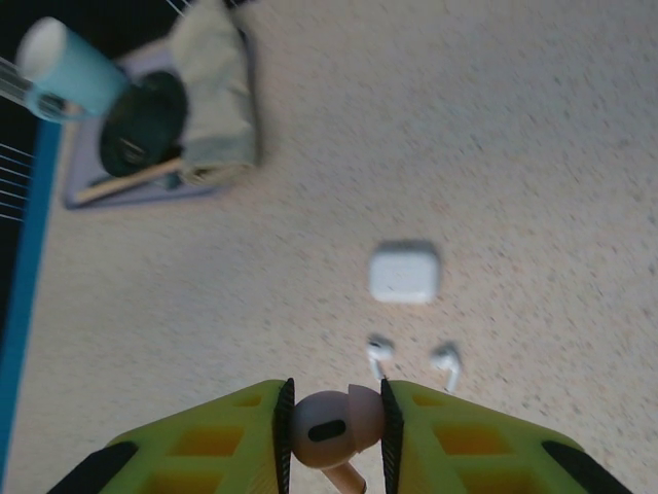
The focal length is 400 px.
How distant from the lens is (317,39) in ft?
1.478

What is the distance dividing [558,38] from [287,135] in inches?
10.48

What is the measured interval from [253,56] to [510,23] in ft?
0.944

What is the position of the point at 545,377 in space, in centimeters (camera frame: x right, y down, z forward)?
(15.6, 9.1, 28.9)

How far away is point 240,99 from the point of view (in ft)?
1.410

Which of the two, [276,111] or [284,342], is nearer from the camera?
[284,342]

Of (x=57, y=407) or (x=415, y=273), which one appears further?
(x=57, y=407)

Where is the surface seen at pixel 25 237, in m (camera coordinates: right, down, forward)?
(-0.478, -0.022, 0.623)

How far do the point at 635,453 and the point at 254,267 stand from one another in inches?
13.35

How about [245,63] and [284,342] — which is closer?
[284,342]

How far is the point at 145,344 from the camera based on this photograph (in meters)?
0.459

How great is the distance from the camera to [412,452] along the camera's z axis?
61 mm

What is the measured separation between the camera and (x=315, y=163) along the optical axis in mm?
414

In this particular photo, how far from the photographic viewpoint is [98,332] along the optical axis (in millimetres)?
495

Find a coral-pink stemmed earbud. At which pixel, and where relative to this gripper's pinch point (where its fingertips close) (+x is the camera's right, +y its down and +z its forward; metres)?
(327,420), offset (-0.002, 0.000, -0.010)

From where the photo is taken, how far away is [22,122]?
0.656m

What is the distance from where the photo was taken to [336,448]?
0.269 feet

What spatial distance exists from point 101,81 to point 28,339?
36.9cm

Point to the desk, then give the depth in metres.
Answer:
[514,154], 0.332 metres
